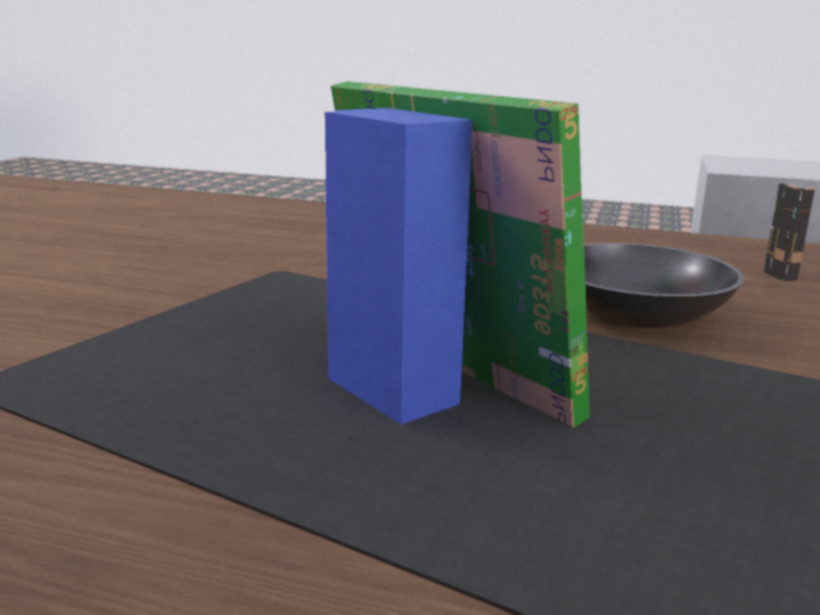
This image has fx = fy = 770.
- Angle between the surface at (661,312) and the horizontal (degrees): 53
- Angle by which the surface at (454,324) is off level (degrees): 90
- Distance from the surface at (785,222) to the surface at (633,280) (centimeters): 14.0
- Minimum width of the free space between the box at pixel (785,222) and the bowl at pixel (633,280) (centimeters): 9.9
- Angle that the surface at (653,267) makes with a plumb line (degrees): 37
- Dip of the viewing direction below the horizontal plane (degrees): 19
